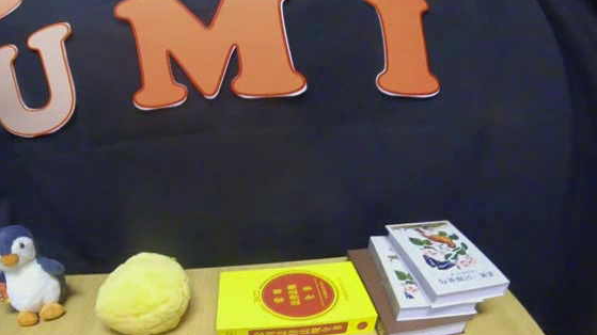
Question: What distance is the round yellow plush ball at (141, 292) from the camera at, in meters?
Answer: Roughly 0.456 meters

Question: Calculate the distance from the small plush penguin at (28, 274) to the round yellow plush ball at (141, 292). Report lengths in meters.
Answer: Roughly 0.265 meters

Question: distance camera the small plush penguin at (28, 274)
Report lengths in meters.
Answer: Roughly 0.479 meters

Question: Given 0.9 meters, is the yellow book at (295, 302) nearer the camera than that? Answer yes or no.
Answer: Yes

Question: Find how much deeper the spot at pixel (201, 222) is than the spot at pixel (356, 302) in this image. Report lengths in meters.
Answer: Roughly 0.244 meters

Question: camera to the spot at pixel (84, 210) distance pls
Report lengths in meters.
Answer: Roughly 0.743 meters

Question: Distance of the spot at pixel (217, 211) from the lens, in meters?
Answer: Roughly 0.775 meters

